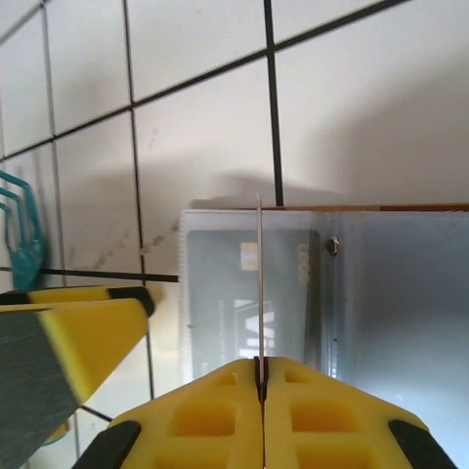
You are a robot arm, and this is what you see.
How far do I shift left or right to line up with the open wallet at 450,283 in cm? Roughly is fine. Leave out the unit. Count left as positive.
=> -6
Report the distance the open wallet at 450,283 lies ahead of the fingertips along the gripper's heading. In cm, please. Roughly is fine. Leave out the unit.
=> 3
